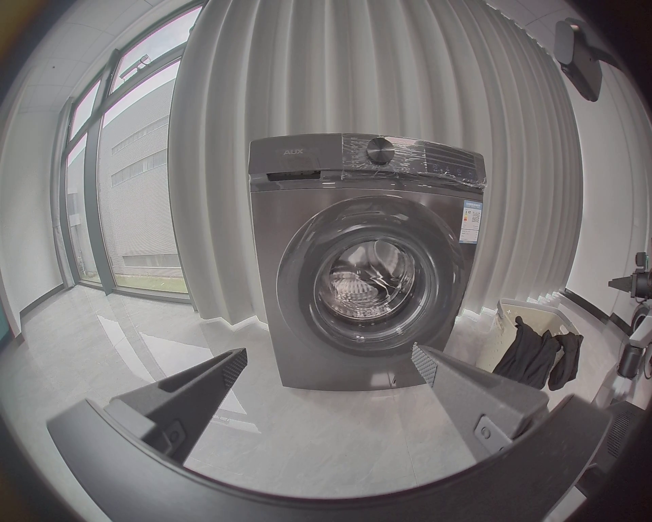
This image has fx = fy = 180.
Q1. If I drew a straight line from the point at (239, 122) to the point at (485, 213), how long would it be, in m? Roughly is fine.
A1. around 1.32m

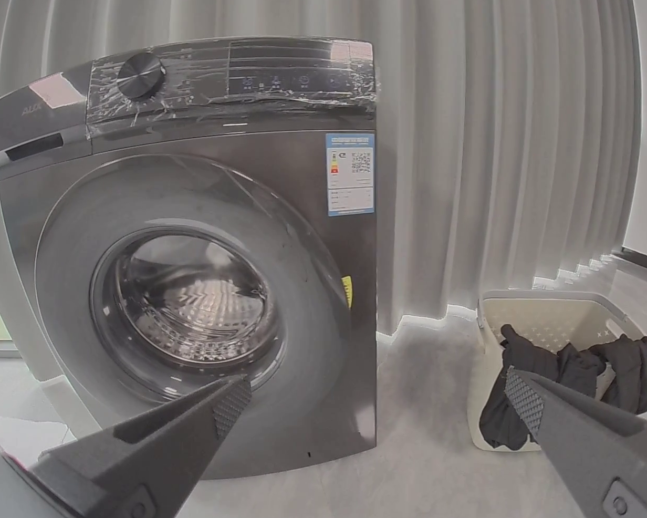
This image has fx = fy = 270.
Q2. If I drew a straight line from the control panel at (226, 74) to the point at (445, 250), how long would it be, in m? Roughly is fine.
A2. around 0.89m

